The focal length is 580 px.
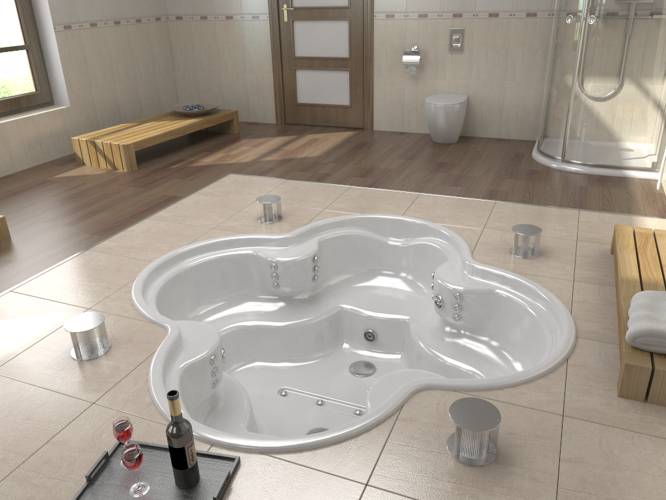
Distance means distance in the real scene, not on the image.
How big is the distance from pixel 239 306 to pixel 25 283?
3.59 feet

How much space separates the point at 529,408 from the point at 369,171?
2.76 m

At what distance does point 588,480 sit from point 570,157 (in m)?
3.13

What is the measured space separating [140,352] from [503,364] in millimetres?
1648

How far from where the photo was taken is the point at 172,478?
5.46 feet

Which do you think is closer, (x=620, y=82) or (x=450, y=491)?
(x=450, y=491)

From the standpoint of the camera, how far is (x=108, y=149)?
15.0ft

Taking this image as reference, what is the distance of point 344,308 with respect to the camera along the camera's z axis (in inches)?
132

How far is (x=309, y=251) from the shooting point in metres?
3.21

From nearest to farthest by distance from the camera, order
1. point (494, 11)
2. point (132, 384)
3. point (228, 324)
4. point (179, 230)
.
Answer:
point (132, 384) < point (228, 324) < point (179, 230) < point (494, 11)

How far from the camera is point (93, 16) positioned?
5147 mm

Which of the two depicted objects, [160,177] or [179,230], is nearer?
[179,230]

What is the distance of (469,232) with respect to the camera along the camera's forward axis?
3277mm

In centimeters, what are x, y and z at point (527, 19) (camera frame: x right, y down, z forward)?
(160, -190, 476)

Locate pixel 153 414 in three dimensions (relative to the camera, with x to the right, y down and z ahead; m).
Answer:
(-0.60, 0.55, 1.93)

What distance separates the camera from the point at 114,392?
2.04 metres

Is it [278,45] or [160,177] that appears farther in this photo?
[278,45]

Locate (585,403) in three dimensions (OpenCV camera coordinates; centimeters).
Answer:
(84, 51, 193)

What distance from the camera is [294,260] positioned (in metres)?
3.14

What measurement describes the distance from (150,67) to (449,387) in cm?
510

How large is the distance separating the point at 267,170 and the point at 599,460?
3331mm

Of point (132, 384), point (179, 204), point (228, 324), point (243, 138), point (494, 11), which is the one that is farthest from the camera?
point (243, 138)

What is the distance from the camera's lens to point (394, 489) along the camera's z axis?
1.62m
